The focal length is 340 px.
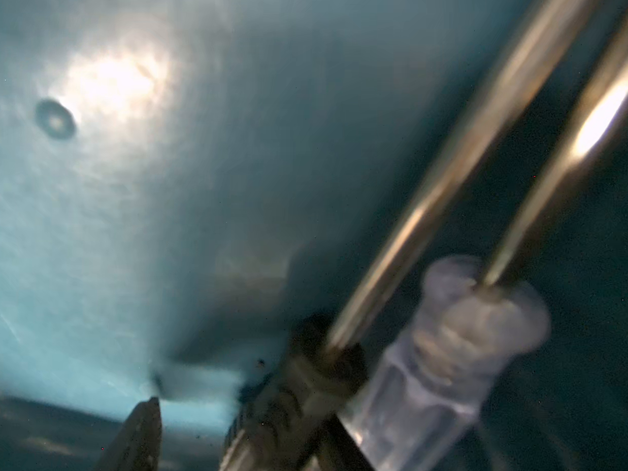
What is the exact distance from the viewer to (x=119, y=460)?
0.207 feet

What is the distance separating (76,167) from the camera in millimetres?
53

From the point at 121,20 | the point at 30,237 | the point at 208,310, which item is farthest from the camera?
the point at 208,310

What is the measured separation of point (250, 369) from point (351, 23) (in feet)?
0.27

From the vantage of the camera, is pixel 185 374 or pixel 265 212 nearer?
pixel 265 212

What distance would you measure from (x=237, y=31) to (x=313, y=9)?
1.0 cm

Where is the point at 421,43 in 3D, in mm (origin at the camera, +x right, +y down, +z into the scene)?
(14, -25, 52)

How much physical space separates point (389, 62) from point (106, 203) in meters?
0.05

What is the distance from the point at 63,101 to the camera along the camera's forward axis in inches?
1.83

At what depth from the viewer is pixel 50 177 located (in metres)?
0.06

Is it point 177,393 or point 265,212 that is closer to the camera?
point 265,212

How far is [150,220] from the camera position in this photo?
6.4 centimetres

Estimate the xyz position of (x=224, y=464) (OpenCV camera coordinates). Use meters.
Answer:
(-0.025, 0.060, 0.094)

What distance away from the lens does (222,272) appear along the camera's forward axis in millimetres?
79

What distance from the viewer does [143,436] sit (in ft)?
0.23

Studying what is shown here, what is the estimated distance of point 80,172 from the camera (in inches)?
2.11

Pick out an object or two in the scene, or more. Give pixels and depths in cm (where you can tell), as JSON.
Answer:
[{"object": "black-handled screwdriver", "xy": [273, 435], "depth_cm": 8.1}, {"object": "storage box", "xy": [12, 189], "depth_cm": 5.5}, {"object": "clear-handled screwdriver", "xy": [446, 378]}]
